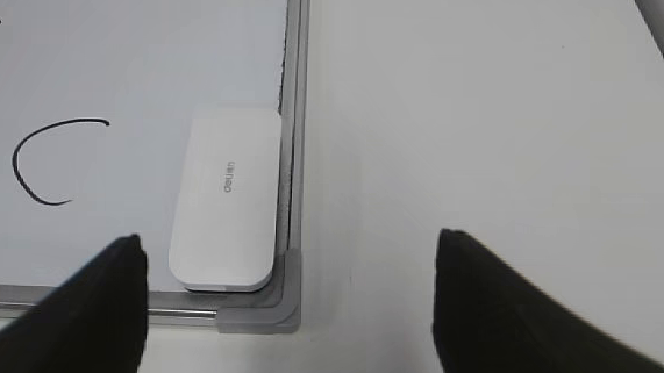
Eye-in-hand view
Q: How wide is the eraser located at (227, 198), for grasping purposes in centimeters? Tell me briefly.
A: Best guess: 6.4 cm.
